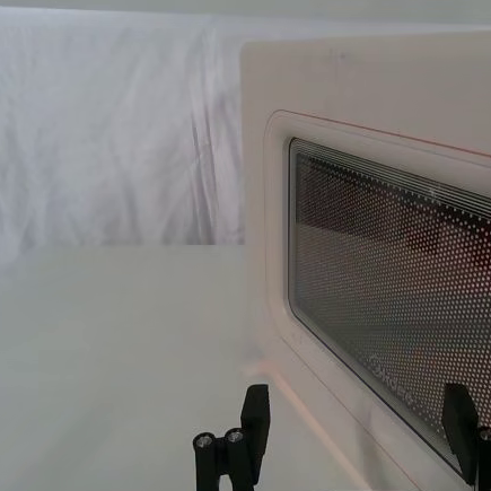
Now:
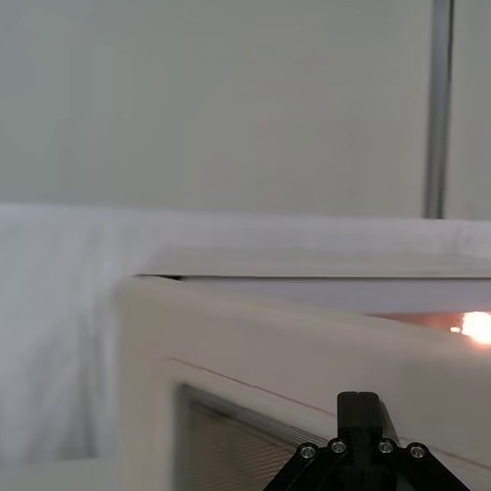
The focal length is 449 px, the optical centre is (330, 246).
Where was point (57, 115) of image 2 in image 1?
out of view
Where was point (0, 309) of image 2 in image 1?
[125, 114]
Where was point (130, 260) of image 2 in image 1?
[233, 68]
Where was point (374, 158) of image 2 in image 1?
out of view
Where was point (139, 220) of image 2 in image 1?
[239, 26]
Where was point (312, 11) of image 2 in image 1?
out of view
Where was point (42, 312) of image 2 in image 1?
[160, 118]
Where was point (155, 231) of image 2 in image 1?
[254, 38]
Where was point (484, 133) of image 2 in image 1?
out of view
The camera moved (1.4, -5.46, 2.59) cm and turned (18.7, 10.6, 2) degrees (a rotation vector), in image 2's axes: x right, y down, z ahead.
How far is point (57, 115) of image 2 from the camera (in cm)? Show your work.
Match in image 1: out of view, so can't triangulate
Depth by eye ≈ 72.8 cm
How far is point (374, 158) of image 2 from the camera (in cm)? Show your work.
Match in image 1: out of view, so can't triangulate
Depth by eye ≈ 92.5 cm
